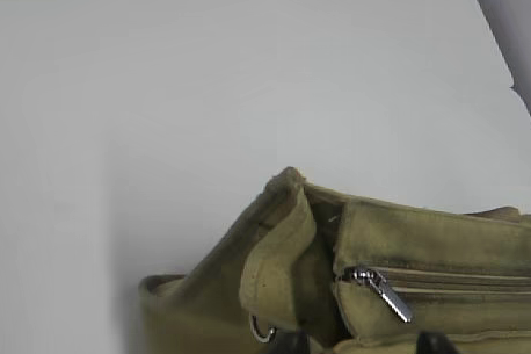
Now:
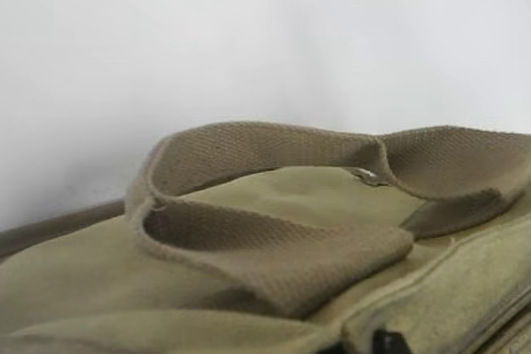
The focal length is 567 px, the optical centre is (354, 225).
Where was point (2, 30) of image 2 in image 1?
[234, 142]
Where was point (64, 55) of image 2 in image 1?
[261, 159]
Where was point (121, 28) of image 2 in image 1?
[291, 150]
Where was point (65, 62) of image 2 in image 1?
[262, 162]
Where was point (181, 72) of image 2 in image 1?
[320, 178]
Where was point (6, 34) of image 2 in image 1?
[235, 144]
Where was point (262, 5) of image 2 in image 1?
[367, 150]
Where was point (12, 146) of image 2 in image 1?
[231, 200]
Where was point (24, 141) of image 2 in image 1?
[238, 199]
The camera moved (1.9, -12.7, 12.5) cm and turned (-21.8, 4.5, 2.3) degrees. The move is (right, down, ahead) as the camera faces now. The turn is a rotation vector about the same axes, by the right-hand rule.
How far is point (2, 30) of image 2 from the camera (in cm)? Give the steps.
Match in image 1: (234, 142)
Lens distortion: small
With the camera's turn undone = (234, 142) rotated by (21.8, -4.5, -2.3) degrees = (156, -102)
Shift in x = 156 - 2 = 154 px
Pixels from centre = 156 - 354 = -198 px
Depth = (focal length * move right - pixels from centre * move ahead) / shift = (567 * 1.9 - (-198) * 12.5) / 154 = (1077.3 - (-2475)) / 154 = 3552.3 / 154 = 23.1 cm
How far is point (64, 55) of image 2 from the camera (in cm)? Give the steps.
Match in image 1: (261, 159)
Lens distortion: small
With the camera's turn undone = (261, 159) rotated by (21.8, -4.5, -2.3) degrees = (191, -80)
Shift in y = -80 - 55 = -135 px
Pixels from centre = -80 - 225 = -305 px
Depth = (focal length * move down - pixels from centre * move ahead) / shift = (567 * (-12.7) - (-305) * 12.5) / (-135) = (-7200.9 - (-3812.5)) / (-135) = -3388.4 / (-135) = 25.1 cm
